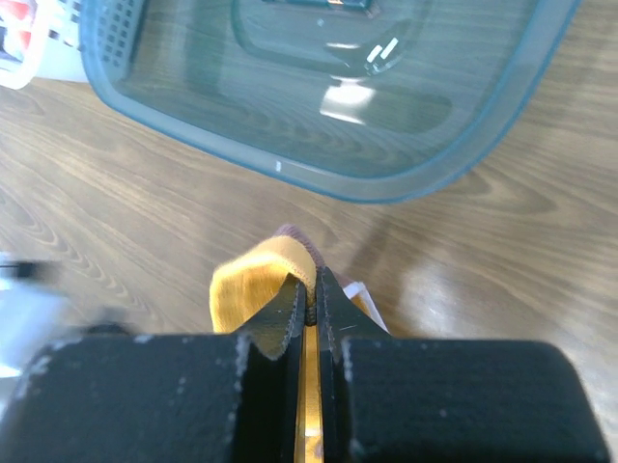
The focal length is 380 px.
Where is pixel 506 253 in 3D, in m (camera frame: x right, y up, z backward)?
(0.119, -0.012, -0.220)

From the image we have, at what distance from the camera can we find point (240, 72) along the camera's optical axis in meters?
0.327

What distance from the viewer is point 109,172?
16.72 inches

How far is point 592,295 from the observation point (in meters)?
0.198

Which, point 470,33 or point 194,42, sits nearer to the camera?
point 470,33

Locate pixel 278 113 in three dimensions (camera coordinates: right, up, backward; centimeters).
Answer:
(-2.2, 9.8, -30.6)

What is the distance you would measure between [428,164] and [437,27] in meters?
0.125

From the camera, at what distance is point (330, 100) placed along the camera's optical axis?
28.1 centimetres

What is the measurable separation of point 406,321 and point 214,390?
0.769 feet

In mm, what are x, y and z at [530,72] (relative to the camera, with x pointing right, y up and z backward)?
(90, 64, -147)

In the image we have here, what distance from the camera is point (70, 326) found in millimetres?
450

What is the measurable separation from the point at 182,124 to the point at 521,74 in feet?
0.680

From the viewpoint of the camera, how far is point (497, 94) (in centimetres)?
15.5

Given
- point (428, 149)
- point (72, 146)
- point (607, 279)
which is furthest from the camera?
point (72, 146)

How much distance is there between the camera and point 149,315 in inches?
14.92

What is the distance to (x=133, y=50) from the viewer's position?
0.357m

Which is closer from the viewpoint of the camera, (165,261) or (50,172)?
(165,261)

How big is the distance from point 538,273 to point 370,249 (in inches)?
4.07

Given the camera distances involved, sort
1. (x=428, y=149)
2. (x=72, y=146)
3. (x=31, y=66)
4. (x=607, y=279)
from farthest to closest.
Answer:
(x=72, y=146) → (x=31, y=66) → (x=428, y=149) → (x=607, y=279)

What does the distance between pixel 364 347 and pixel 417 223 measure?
0.226 metres

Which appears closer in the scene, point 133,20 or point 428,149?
point 428,149

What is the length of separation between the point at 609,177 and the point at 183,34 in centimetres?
36.0

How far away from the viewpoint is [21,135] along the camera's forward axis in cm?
53.5
